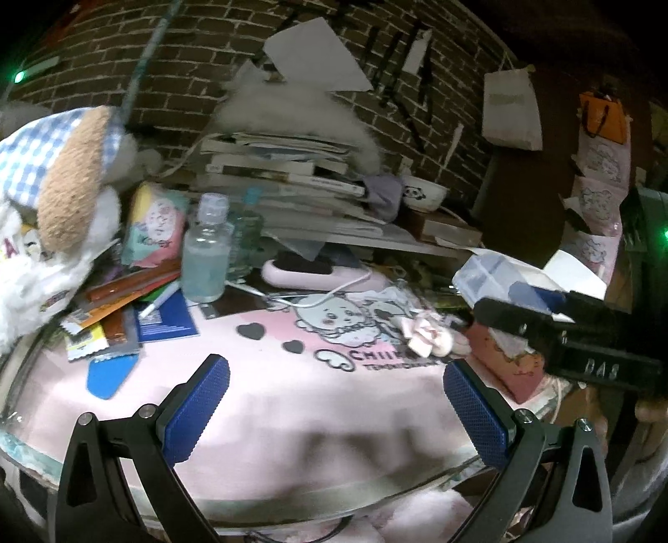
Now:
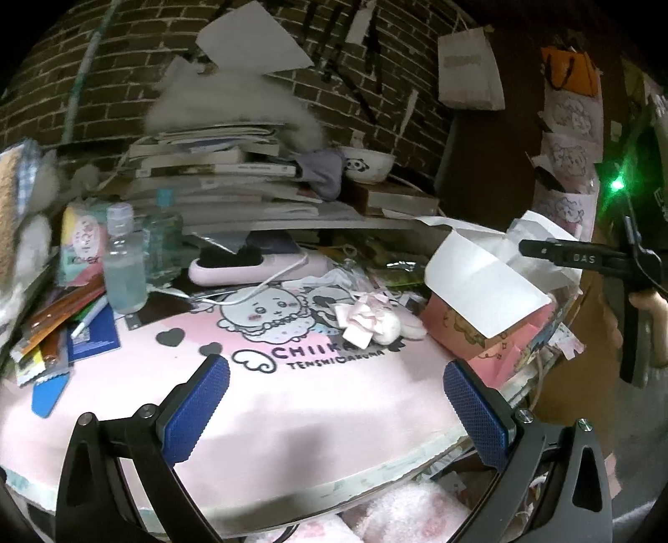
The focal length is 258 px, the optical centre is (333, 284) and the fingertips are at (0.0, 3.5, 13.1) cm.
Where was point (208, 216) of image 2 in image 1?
[282, 221]
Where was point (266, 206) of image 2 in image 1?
[337, 221]
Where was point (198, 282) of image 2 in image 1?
[273, 282]
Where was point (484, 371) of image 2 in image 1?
[517, 386]
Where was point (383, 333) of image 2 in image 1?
[440, 346]
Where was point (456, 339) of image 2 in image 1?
[495, 357]
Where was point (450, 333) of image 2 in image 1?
[490, 352]
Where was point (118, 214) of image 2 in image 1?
[213, 203]
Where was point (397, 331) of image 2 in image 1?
[450, 346]
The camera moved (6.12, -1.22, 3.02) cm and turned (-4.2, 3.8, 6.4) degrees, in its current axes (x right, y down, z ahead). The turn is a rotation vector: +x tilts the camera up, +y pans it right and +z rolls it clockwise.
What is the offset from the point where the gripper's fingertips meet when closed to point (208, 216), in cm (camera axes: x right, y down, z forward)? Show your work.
In image 1: (282, 221)
Lens distortion: too large to triangulate
Depth by eye ~ 29.3 cm
Right of the camera ~ -16.0 cm
Down from the camera ~ -8.7 cm
From the fingertips = (right, down, depth) - fingertips = (-16.0, -8.7, 29.3) - (0.0, 3.5, 13.1) = (-16.0, -12.2, 16.2) cm
Between the fingers? no
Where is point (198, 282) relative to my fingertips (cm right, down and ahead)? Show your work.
In image 1: (273, 282)
Lens distortion: too large to triangulate
Depth by eye ~ 26.8 cm
Right of the camera ~ -15.5 cm
Down from the camera ~ -0.3 cm
From the fingertips = (right, down, depth) - fingertips = (-15.5, -0.3, 26.8) - (0.0, 3.5, 13.1) = (-15.5, -3.8, 13.7) cm
Between the fingers? no
